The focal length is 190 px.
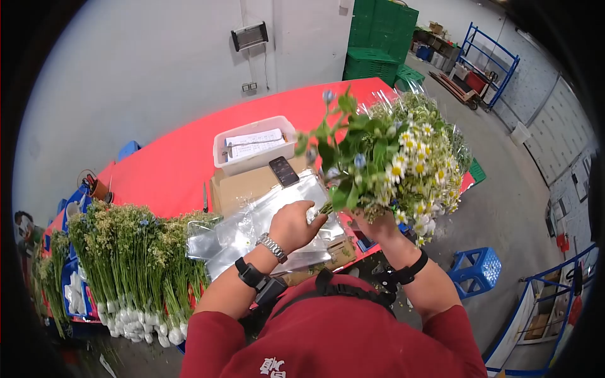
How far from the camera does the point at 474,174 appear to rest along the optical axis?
1.426 m

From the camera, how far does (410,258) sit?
0.314m

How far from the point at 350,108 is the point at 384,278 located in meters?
0.343

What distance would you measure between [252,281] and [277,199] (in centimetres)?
47.0

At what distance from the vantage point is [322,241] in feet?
2.360

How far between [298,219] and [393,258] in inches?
8.01

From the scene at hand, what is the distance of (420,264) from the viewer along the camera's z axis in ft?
1.019

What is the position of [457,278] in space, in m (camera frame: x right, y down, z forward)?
(1.406, 0.771, 1.318)

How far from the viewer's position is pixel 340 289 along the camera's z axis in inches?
14.45

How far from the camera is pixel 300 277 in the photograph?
71.0 centimetres

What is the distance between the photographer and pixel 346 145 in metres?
0.228

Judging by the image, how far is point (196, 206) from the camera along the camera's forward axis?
842 mm

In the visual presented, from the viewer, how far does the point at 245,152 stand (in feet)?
2.980

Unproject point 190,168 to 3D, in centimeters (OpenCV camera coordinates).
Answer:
(-66.7, -16.6, 93.8)

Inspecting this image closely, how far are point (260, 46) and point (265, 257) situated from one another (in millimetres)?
2167

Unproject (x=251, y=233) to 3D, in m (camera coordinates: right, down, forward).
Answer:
(-0.210, 0.131, 0.685)

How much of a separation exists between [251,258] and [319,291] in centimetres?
16.0
